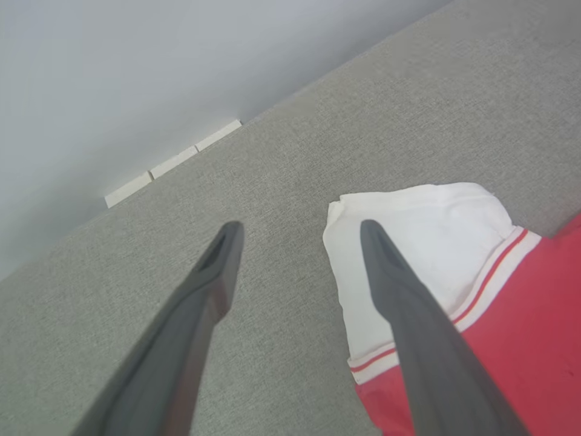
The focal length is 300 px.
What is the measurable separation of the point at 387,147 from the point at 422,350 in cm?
22.0

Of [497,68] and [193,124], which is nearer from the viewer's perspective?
[497,68]

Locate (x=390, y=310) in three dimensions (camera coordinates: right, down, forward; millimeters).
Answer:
(27, 24, 77)

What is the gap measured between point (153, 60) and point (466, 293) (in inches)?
16.11

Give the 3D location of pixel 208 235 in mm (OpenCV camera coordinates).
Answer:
(-70, 14, 263)

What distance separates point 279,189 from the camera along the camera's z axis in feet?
0.86

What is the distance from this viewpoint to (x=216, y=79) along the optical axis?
1.355 ft

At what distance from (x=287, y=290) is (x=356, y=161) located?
0.409ft

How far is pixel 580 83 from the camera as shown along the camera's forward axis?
0.24 m

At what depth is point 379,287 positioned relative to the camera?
0.08m

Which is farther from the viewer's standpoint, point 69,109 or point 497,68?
point 69,109

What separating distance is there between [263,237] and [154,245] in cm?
9.9

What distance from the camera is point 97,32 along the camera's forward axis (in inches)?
11.93

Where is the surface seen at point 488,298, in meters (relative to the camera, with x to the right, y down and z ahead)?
(0.145, 0.060, 0.206)

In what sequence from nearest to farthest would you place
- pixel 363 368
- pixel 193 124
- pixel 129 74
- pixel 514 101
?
pixel 363 368 → pixel 514 101 → pixel 129 74 → pixel 193 124

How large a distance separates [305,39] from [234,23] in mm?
109

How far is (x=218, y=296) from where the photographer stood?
0.277ft

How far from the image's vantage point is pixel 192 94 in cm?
41.9

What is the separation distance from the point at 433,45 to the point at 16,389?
1.634 ft

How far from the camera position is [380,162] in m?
0.25

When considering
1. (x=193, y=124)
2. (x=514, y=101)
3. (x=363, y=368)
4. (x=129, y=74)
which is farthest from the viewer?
(x=193, y=124)

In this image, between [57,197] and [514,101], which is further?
[57,197]

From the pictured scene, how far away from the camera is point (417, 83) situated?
0.27m
